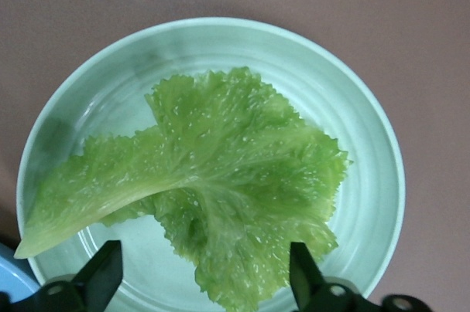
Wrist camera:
In the gripper's camera frame, the direction toward the leaf at pixel <206, 191> is up.
